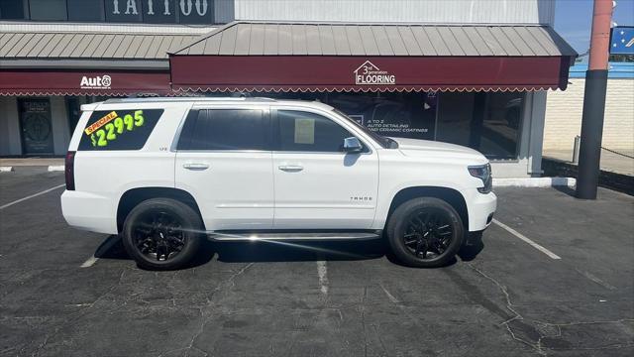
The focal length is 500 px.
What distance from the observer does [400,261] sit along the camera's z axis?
5992 mm

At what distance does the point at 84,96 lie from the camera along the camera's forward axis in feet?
53.1

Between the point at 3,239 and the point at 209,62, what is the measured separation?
5.33m

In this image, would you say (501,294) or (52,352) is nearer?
(52,352)

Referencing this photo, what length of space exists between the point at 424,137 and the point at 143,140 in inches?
346

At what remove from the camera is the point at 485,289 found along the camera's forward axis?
5359 mm

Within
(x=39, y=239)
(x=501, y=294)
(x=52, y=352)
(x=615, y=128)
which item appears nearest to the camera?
(x=52, y=352)

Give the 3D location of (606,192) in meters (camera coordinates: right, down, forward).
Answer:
(6.42, 0.32, 11.05)

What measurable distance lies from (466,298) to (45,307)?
164 inches

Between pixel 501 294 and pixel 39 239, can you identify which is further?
pixel 39 239

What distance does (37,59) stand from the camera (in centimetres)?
1367

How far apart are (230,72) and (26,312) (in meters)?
7.02

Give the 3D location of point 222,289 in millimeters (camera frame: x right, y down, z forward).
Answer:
(-1006, 1174, 5305)

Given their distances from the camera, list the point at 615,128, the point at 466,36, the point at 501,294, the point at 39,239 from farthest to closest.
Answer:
the point at 615,128, the point at 466,36, the point at 39,239, the point at 501,294

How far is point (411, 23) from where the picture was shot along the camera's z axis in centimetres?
1261

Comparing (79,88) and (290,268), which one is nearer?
(290,268)

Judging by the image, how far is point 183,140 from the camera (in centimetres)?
574

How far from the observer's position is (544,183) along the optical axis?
11695mm

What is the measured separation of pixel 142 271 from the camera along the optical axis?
585 centimetres

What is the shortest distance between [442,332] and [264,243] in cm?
317

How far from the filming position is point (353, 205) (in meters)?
5.75

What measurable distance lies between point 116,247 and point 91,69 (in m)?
8.61

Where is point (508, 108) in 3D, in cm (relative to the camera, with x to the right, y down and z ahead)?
(489, -178, 1273)
